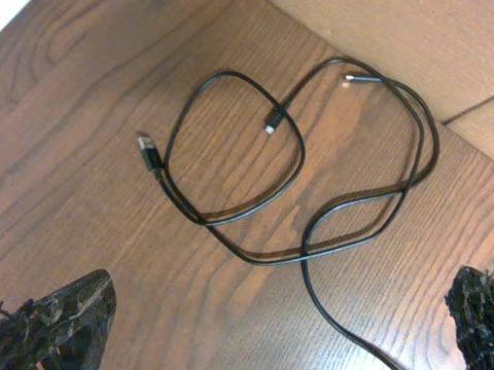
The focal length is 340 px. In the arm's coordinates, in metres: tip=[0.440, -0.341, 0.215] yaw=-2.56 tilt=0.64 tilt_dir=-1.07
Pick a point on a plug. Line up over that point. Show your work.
Plug: at (148, 152)
Where the gripper would land: (264, 269)
Error right in the image: about -0.110 m
Error up in the image: about 0.107 m
Image right, in the arm's axes = (cos(yaw), sin(yaw)) = (cos(-2.56), sin(-2.56)) = (-0.836, -0.549)
Image up, in the arm's axes = (-sin(yaw), cos(yaw)) = (0.549, -0.836)
Move = error right * image right + error up * image up = -0.110 * (-0.836, -0.549) + 0.107 * (0.549, -0.836) = (0.151, -0.029) m
Target = tip + move = (0.440, -0.341) + (0.151, -0.029) = (0.591, -0.370) m
Distance to move = sqrt(0.151^2 + (-0.029)^2) = 0.154 m
Lined up already (within 0.02 m)? 0.154 >= 0.02, so no
